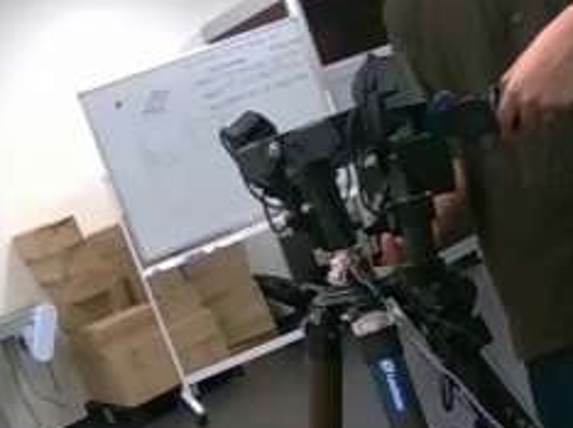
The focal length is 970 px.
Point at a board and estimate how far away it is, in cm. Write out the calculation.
Location: (160, 145)
Edges: (187, 53), (251, 223)
Size in the image = √((251 − 187)² + (223 − 53)²) = 182 px
True size ≈ 84.6 cm
Depth = focal length × true size ÷ size in the image = 970 × 84.6 ÷ 182 = 450.9 cm
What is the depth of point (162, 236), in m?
4.514
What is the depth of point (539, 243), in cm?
143.9
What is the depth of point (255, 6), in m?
5.108
